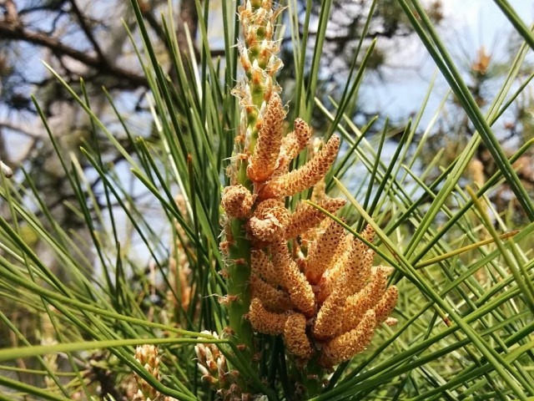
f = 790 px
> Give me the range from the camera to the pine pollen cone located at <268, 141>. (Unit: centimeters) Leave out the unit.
18.8
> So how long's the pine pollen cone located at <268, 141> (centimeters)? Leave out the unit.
2.1
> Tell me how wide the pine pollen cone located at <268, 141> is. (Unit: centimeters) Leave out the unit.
0.6
